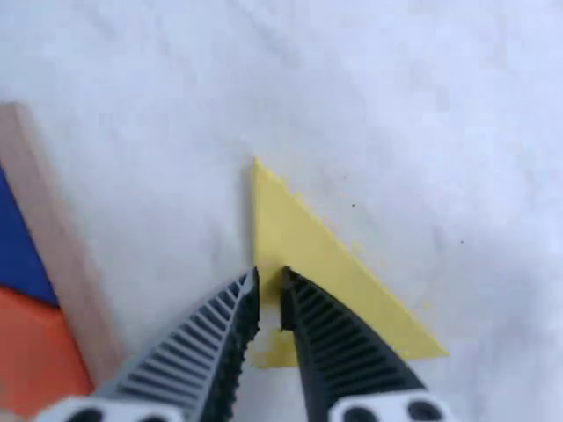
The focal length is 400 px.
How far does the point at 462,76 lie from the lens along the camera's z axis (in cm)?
12.5

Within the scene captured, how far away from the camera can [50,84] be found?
0.114 m

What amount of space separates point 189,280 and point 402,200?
2.94 inches

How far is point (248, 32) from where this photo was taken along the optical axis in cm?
11.6

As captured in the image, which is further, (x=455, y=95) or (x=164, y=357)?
(x=455, y=95)

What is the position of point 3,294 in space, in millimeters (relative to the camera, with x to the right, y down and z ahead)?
(-81, 24, 116)

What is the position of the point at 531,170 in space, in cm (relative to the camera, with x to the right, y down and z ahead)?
(8.4, -1.4, 13.4)

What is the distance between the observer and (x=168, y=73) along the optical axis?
116mm

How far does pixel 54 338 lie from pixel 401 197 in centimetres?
11.6

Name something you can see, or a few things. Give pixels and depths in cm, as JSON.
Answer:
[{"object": "tray", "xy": [54, 255], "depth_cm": 12.2}, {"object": "white table", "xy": [396, 106], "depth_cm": 12.5}, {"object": "yellow triangle", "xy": [326, 265], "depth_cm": 13.1}]

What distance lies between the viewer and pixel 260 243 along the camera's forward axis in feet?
0.423

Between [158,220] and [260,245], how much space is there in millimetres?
33

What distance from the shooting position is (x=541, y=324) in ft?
0.481

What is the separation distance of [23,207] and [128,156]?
34 mm

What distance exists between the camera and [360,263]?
0.134 metres

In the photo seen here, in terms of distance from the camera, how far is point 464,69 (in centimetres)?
12.5

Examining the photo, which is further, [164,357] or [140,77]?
[140,77]
